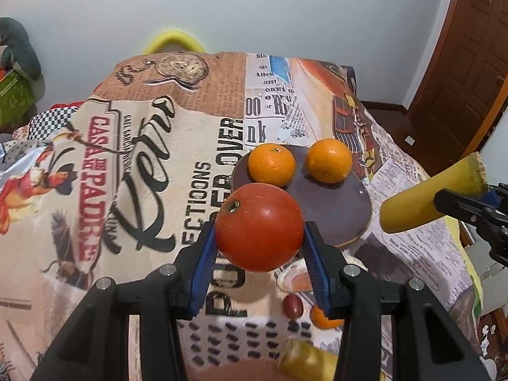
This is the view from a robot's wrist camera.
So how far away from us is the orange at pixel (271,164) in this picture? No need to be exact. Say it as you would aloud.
Twenty-eight centimetres.
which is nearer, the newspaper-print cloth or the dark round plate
The newspaper-print cloth.
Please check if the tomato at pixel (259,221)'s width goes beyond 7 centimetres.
Nope.
